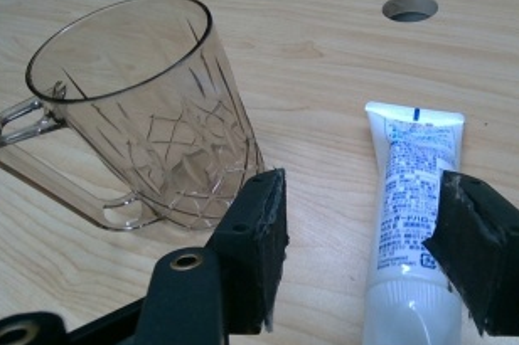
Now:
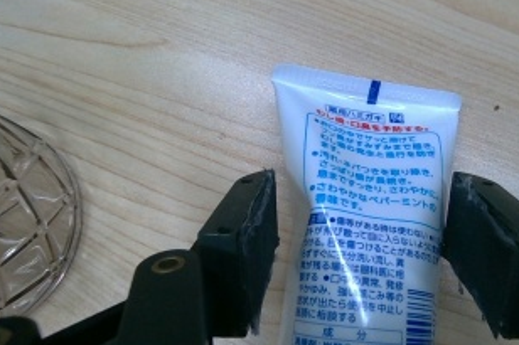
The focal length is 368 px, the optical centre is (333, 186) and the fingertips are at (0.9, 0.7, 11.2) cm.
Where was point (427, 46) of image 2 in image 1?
[443, 101]
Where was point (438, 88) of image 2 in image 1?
[451, 111]
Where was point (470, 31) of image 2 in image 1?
[467, 93]
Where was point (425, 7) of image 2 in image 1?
[441, 85]
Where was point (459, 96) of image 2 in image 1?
[463, 115]
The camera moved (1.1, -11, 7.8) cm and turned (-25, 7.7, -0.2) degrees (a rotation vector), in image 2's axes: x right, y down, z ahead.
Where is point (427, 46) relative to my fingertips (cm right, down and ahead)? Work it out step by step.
Same point in image 1: (443, 101)
Lens distortion: small
Without the rotation = (443, 101) rotated by (25, -7.7, 0.2) degrees = (410, -94)
Shift in y = -94 - 46 = -140 px
Pixels from centre = -94 - 186 = -280 px
Depth = (focal length · move down - pixels from centre · move ahead) / shift = (368 · (-11) - (-280) · 7.8) / (-140) = (-4048 - (-2184)) / (-140) = -1864 / (-140) = 13.3 cm
Right of the camera = (x - centre x) · depth / focal length = (427 - 333) · 13.3 / 368 = 3.4 cm
Down from the camera = (y - centre y) · depth / focal length = (46 - 186) · 13.3 / 368 = -5.1 cm
Offset = (right, down, depth) - fingertips = (3.4, -5.1, 13.3) - (0.9, 0.7, 11.2) = (2.5, -5.8, 2.1) cm
Would closing now pinch that exact spot? no
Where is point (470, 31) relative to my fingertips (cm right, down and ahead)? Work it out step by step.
Same point in image 1: (467, 93)
Lens distortion: small
Without the rotation = (467, 93) rotated by (25, -7.7, 0.2) degrees = (438, -104)
Shift in y = -104 - 31 = -135 px
Pixels from centre = -104 - 186 = -290 px
Depth = (focal length · move down - pixels from centre · move ahead) / shift = (368 · (-11) - (-290) · 7.8) / (-135) = (-4048 - (-2262)) / (-135) = -1786 / (-135) = 13.2 cm
Right of the camera = (x - centre x) · depth / focal length = (470 - 333) · 13.2 / 368 = 4.9 cm
Down from the camera = (y - centre y) · depth / focal length = (31 - 186) · 13.2 / 368 = -5.6 cm
Offset = (right, down, depth) - fingertips = (4.9, -5.6, 13.2) - (0.9, 0.7, 11.2) = (4.0, -6.3, 2.0) cm
Would closing now pinch that exact spot? no
